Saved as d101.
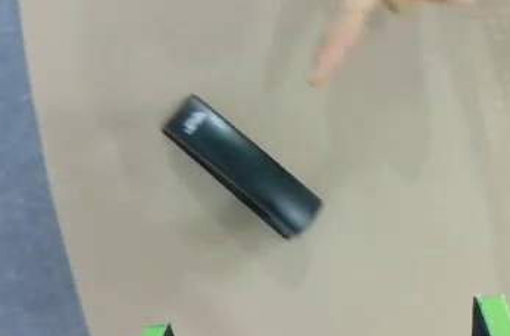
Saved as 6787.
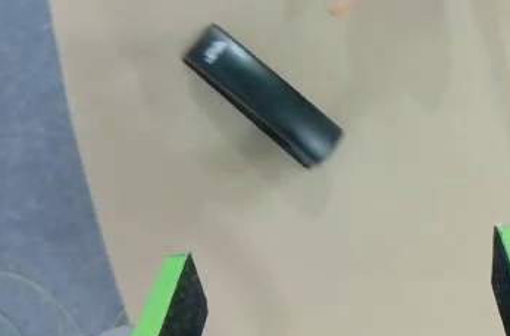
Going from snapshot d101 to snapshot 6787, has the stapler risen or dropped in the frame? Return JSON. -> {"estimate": "risen"}
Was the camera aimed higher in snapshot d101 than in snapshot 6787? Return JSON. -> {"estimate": "yes"}
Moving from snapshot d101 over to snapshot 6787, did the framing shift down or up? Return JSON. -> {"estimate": "down"}
